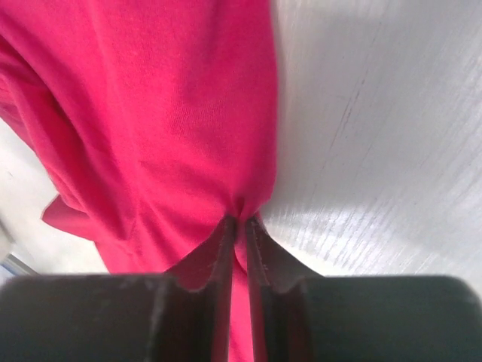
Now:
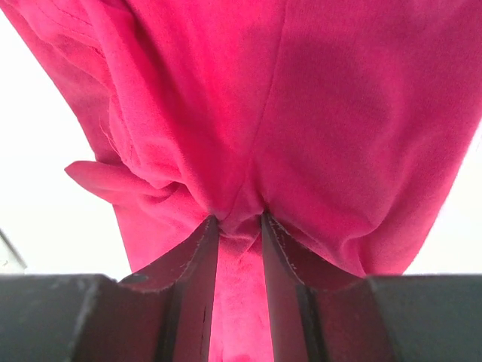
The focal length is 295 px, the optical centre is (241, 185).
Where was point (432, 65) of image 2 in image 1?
out of view
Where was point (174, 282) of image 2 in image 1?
on the gripper
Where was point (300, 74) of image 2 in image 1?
out of view
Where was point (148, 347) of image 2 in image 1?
on the gripper
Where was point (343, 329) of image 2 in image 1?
on the gripper
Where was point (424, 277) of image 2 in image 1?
on the gripper
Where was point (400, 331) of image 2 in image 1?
on the gripper
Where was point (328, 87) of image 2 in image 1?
out of view
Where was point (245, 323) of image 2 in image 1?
out of view
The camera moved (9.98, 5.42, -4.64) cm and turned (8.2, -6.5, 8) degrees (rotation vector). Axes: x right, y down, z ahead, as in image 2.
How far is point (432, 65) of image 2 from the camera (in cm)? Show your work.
Match in image 1: out of view, so can't triangulate
Estimated depth ≈ 8.9 cm
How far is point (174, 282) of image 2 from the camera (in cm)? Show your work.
Match in image 1: it moves with the camera, so can't triangulate
Estimated depth ≈ 6.7 cm
